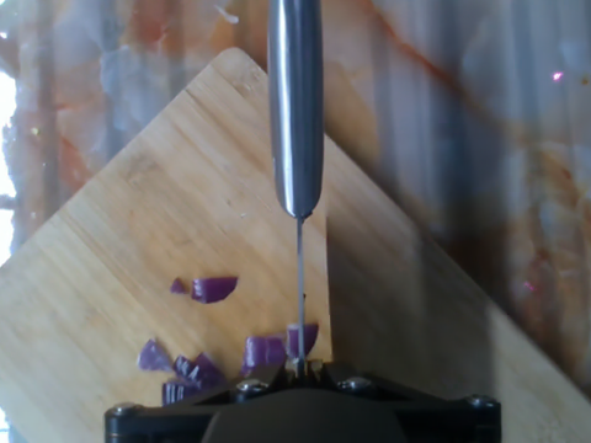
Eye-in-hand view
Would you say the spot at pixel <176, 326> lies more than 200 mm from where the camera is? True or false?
true
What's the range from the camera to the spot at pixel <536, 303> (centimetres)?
Roughly 30.3 cm from the viewpoint.
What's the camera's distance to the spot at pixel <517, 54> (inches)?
Roughly 12.3 in from the viewpoint.
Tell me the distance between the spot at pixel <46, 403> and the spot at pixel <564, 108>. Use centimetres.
32.9 cm
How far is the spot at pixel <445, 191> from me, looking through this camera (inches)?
Roughly 12.3 in from the viewpoint.
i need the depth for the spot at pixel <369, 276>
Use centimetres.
Looks like 29.7 cm.
